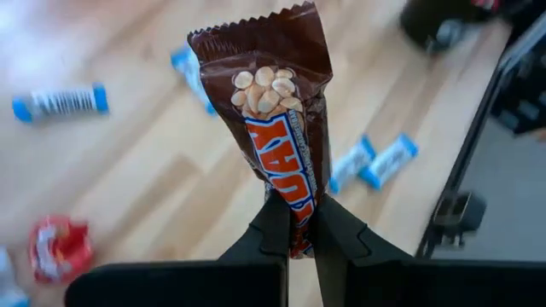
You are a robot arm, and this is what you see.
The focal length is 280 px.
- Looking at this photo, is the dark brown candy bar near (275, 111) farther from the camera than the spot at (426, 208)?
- No.
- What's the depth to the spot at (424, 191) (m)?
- Around 0.382 metres.
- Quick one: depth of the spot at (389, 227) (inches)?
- Close to 14.1 inches.
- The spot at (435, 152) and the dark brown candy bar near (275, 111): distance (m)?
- About 0.405 metres, straight-line.
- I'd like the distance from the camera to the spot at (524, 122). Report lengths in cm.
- Roughly 62.8 centimetres.
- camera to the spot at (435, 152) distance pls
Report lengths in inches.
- Looks like 16.0 inches.
